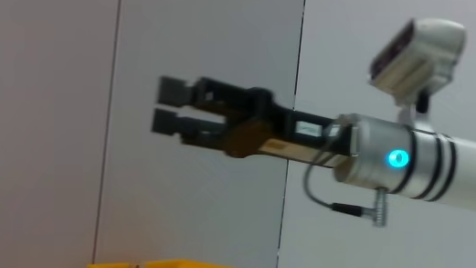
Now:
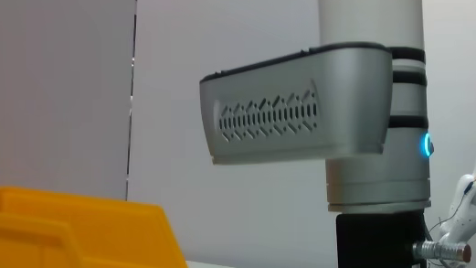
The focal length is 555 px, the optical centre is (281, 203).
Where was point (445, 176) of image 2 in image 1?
out of view
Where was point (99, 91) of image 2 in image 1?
[259, 176]
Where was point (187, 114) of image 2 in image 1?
[336, 196]
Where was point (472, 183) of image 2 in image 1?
out of view
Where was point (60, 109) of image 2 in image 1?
[227, 192]
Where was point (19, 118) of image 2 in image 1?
[195, 200]
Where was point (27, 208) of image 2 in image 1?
out of view
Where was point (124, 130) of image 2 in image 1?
[278, 210]
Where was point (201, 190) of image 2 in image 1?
out of view
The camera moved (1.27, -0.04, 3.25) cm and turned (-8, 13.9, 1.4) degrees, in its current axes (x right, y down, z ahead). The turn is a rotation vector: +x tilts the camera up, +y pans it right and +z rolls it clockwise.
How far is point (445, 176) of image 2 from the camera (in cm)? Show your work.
In image 1: out of view, so can't triangulate
Estimated depth ~ 237.9 cm
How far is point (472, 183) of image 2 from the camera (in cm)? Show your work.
In image 1: out of view, so can't triangulate
Estimated depth ~ 183.4 cm
